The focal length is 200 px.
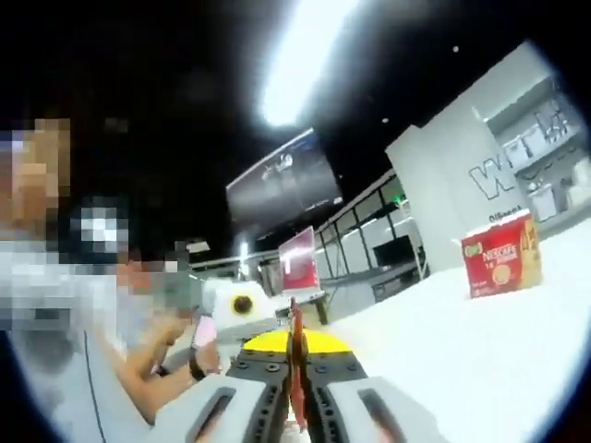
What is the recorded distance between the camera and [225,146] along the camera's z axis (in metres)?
2.119

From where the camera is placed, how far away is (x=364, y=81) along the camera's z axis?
1496 mm

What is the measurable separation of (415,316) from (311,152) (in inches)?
26.98

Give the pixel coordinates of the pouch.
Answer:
(297, 399)

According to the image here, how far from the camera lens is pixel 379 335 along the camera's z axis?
419 millimetres

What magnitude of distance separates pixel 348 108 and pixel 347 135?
50.4 centimetres

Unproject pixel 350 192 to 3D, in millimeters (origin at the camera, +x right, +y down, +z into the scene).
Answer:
(1179, -1059, 4163)

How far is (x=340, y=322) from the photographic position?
0.658m

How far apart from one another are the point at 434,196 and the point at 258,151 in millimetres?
2438

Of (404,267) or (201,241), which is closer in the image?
(404,267)

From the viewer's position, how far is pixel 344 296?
2444mm

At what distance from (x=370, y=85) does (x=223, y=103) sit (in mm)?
1594

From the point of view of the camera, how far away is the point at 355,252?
4.899 m

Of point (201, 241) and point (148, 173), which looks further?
point (201, 241)

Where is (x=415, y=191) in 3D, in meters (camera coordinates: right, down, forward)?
(1.689, -0.696, 2.382)

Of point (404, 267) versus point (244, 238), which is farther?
point (404, 267)

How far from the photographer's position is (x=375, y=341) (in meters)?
0.388

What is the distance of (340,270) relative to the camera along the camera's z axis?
5524 millimetres
